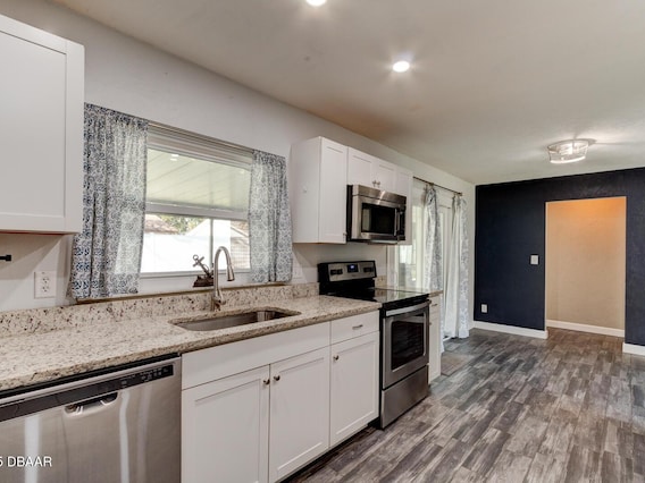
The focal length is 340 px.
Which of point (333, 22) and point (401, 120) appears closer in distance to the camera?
point (333, 22)

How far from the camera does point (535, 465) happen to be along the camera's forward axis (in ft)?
6.98

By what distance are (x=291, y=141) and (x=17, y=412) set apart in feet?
7.39

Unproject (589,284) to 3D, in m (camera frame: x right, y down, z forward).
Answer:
(4.34, 0.69, 5.54)

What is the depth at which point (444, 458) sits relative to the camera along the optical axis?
2.19m

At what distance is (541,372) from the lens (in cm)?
371

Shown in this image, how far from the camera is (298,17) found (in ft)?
5.48

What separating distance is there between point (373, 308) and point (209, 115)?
5.60 ft

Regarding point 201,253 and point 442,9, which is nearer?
point 442,9

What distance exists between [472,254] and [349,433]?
4389 mm

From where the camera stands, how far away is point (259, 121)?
252 cm

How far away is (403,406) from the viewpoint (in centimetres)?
273

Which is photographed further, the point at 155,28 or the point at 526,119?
the point at 526,119

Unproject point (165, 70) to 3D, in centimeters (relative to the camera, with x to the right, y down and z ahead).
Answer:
(-92, -100, 202)

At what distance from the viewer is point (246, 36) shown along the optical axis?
6.05 ft

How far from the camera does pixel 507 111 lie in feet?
8.94

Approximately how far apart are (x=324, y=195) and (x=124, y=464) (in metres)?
1.92

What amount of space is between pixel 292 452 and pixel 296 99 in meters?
2.36

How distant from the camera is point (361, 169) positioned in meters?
2.91

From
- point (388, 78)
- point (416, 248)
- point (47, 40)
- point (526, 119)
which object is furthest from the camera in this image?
point (416, 248)

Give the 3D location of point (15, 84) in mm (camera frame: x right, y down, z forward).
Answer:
(-1155, -592, 1299)

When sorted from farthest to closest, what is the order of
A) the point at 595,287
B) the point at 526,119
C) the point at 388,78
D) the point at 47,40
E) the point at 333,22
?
the point at 595,287, the point at 526,119, the point at 388,78, the point at 333,22, the point at 47,40

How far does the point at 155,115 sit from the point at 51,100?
629mm
